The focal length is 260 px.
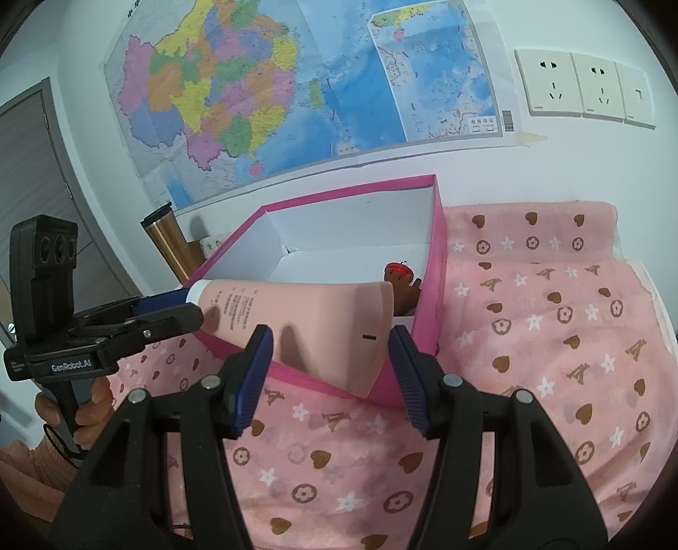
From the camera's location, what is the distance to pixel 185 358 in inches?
13.69

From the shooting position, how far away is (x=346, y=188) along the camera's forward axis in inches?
13.83

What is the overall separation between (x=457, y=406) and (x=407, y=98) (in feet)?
1.102

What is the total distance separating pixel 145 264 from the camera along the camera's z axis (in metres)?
1.051

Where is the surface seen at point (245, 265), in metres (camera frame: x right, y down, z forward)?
(-0.134, -0.004, 0.400)

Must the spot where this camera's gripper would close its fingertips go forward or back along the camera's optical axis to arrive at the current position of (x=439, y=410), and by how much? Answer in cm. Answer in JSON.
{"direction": "back", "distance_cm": 6.4}

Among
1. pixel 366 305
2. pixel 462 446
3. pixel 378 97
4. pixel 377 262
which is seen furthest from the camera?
pixel 377 262

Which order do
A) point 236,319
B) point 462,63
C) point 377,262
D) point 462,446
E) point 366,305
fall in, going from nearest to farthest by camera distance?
point 462,446
point 366,305
point 236,319
point 462,63
point 377,262

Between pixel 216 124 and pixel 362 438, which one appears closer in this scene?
pixel 362 438

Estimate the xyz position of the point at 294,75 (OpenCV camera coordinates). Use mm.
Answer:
(-52, -279, 301)

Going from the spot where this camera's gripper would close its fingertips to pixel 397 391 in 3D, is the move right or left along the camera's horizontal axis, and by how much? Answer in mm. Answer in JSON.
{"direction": "right", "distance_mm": 50}

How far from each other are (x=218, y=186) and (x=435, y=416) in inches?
22.39

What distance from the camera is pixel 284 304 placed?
145 millimetres

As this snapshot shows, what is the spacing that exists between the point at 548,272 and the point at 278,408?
0.351m

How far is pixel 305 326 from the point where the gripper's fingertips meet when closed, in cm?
1.6

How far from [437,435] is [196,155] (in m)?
0.601

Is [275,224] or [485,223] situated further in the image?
[275,224]

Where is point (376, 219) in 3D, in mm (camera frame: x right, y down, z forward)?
(65, -68, 366)

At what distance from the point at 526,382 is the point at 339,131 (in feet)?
1.236

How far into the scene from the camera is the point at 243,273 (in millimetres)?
396

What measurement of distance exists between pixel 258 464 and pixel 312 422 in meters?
0.070

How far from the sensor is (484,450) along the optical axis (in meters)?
0.136

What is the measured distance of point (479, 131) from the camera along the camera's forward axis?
25.8cm

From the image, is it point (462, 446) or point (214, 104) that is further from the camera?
point (214, 104)

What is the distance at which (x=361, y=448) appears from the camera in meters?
0.179

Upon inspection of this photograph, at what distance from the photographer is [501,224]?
0.954 feet

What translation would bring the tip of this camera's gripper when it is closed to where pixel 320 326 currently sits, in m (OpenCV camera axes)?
(-0.006, -0.007, 0.001)
